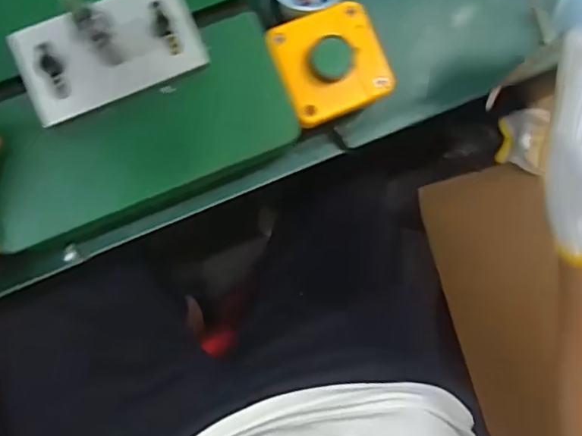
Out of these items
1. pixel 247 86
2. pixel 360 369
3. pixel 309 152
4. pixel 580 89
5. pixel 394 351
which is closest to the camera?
pixel 580 89

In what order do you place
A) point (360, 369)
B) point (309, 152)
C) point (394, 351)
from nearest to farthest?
point (309, 152), point (360, 369), point (394, 351)

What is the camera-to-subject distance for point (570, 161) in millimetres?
322

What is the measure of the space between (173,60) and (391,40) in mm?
182

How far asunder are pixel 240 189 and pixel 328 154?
0.069 metres

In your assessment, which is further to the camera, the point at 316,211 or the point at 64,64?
the point at 316,211

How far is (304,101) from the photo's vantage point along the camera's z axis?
341 mm

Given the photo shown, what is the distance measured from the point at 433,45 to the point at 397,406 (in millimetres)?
319

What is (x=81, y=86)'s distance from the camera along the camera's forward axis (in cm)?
31.6

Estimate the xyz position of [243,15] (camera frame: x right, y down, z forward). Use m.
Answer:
(-0.030, -0.129, 0.331)

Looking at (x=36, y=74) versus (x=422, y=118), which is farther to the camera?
(x=422, y=118)

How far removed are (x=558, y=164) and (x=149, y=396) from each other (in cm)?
41.5

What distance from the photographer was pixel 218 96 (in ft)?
1.105

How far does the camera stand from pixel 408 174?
1168 millimetres

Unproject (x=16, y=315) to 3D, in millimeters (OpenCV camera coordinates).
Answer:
(-256, 88, 531)

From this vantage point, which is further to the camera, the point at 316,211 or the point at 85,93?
the point at 316,211

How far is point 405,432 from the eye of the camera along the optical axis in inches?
19.76

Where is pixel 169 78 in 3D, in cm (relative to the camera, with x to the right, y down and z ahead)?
(-7.3, -8.5, 32.1)

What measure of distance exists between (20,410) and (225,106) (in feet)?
1.214

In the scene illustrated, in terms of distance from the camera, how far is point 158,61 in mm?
319

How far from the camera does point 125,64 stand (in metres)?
0.318

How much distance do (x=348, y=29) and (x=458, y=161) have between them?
86.8 cm

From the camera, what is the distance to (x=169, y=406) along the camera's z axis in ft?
1.747
